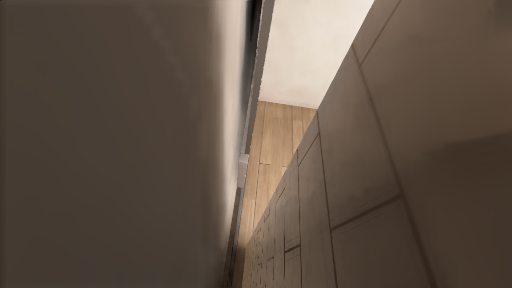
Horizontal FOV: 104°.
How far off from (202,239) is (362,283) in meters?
0.22

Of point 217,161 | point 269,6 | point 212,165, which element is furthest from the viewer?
point 269,6

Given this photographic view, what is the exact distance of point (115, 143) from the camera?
0.239 feet

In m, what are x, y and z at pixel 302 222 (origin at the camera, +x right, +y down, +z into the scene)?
(0.080, 0.135, 0.345)

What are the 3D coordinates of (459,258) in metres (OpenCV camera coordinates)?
(0.101, 0.057, 0.100)

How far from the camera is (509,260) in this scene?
0.268 ft

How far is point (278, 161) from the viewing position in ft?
7.55

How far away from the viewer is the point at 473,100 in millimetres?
104

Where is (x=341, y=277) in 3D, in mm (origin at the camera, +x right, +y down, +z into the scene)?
(86, 135, 202)

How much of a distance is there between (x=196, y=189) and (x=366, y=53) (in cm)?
23.3

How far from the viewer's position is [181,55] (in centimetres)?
12.3

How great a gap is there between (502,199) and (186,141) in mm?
178

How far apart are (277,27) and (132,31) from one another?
2.25 metres

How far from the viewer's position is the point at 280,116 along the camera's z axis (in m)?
2.70

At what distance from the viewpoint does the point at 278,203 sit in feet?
1.90

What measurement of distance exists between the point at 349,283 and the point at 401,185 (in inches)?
4.39

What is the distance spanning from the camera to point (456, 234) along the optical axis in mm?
103

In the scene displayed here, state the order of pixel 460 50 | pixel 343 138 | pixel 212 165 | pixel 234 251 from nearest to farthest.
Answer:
1. pixel 460 50
2. pixel 343 138
3. pixel 212 165
4. pixel 234 251

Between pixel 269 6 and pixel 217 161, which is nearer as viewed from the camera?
pixel 217 161

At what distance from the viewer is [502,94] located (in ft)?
0.30

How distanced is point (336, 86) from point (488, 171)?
0.691 ft

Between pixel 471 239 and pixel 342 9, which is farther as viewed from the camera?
pixel 342 9

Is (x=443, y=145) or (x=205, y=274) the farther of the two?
(x=205, y=274)
